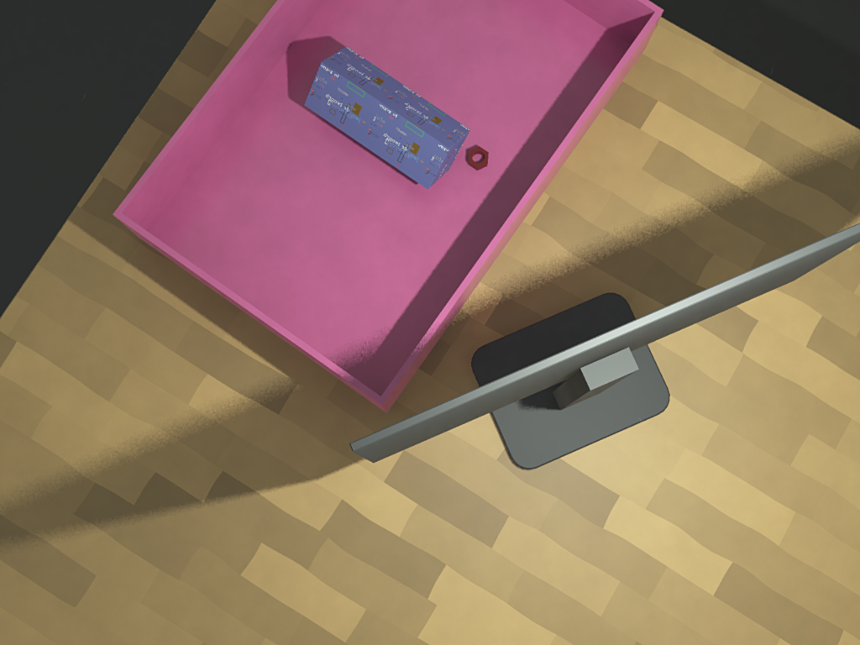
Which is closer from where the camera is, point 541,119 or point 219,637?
point 219,637

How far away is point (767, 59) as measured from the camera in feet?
7.414

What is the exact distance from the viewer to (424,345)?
1.310 metres

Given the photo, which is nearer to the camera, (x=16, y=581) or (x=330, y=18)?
(x=16, y=581)

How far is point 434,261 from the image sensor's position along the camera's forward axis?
1445 millimetres

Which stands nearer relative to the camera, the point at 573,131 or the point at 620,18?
the point at 573,131

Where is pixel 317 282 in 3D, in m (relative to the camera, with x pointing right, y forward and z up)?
(-0.147, 1.441, 0.052)

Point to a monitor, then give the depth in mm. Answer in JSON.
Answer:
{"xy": [585, 368], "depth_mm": 1144}

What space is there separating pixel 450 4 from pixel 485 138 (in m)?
0.194

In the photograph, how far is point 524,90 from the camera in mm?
1481

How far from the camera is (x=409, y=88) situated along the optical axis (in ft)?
4.861

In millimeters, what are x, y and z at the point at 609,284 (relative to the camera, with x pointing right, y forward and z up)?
(233, 1443, 50)

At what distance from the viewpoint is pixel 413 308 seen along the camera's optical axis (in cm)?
143.5

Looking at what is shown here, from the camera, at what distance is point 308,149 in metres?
1.469

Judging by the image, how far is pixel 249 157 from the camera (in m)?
1.468

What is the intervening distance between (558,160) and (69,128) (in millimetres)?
1259

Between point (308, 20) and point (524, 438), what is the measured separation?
628mm

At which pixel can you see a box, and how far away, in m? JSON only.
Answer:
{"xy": [385, 117], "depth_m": 1.388}

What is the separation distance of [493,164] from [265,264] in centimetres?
32.7
